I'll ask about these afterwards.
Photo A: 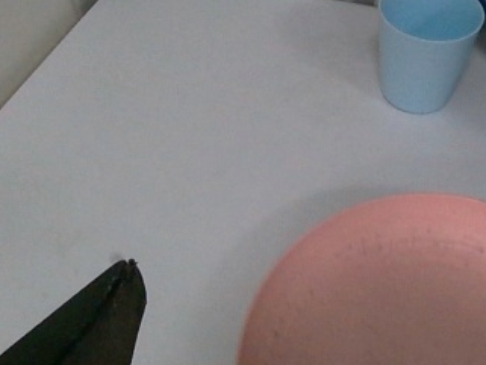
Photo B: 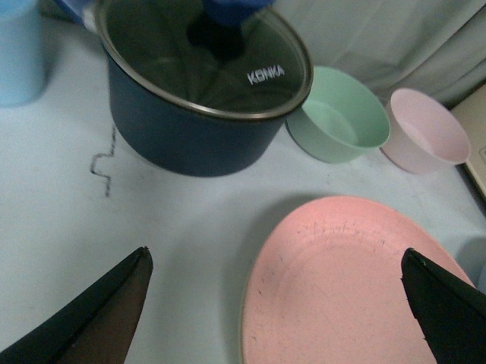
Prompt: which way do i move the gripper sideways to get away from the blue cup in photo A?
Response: left

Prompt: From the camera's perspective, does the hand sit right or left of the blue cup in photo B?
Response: right

